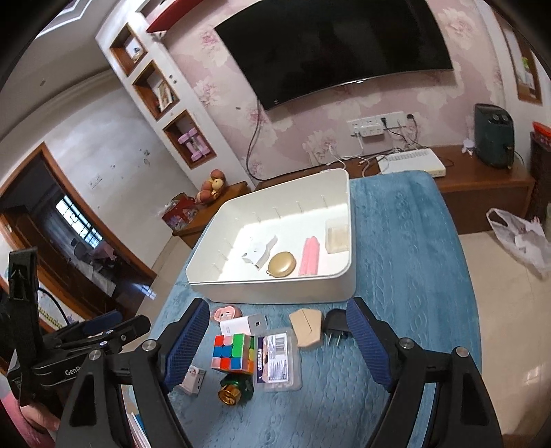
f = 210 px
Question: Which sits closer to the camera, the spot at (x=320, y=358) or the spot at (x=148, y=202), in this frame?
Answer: The spot at (x=320, y=358).

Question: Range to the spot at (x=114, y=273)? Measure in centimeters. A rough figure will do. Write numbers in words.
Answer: Two hundred thirty-four centimetres.

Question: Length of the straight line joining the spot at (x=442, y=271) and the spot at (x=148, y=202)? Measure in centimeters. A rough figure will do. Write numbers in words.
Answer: Two hundred fifty-four centimetres.

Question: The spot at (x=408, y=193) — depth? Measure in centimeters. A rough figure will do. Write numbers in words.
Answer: Thirty-seven centimetres.

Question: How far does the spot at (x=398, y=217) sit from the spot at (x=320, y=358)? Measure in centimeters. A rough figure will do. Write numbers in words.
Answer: Twenty-eight centimetres.

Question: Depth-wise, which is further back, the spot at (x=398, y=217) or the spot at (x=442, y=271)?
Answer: The spot at (x=398, y=217).

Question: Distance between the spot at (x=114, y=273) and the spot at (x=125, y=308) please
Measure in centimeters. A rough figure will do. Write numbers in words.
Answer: Eighty-one centimetres.

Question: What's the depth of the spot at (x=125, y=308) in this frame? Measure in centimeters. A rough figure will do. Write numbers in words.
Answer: One hundred eighty-nine centimetres.

